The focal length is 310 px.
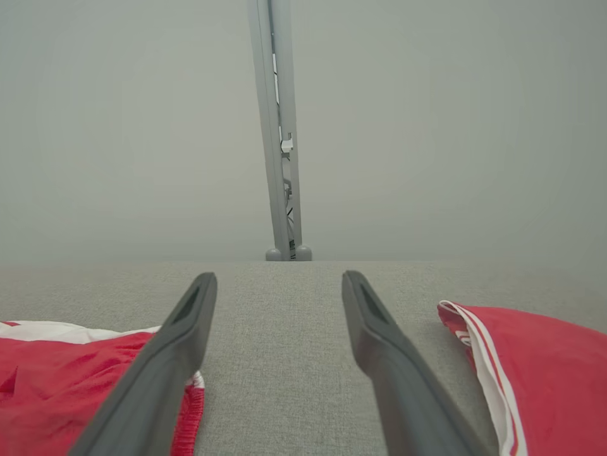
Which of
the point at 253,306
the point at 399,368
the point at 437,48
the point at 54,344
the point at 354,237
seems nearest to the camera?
the point at 399,368

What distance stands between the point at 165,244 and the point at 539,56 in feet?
2.780

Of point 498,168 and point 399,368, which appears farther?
point 498,168

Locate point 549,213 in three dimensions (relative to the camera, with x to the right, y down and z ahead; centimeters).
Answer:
(50.9, -3.0, 68.5)

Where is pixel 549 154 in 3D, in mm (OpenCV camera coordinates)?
(473, -140, 643)

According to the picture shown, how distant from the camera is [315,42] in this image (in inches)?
23.56

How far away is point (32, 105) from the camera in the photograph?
25.47 inches

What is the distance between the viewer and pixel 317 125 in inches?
25.57

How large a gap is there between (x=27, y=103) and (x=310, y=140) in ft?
2.083

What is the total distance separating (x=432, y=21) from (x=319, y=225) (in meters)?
0.423

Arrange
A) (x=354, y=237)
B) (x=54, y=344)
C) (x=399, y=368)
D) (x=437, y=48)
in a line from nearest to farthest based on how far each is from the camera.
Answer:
1. (x=399, y=368)
2. (x=54, y=344)
3. (x=437, y=48)
4. (x=354, y=237)

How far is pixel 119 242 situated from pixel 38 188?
0.764 feet

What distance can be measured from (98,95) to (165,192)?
9.38 inches

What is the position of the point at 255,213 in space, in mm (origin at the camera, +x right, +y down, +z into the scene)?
(-112, -34, 717)

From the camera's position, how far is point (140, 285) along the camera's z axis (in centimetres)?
39.4

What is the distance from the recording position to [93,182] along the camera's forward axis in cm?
70.6

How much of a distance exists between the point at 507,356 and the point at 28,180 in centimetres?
98.2

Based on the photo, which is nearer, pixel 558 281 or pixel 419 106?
pixel 558 281

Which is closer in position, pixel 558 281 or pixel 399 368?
pixel 399 368

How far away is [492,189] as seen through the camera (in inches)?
26.55

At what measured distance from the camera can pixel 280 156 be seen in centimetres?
67.4

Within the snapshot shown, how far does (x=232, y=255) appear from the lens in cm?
75.6

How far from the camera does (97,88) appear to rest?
632 millimetres
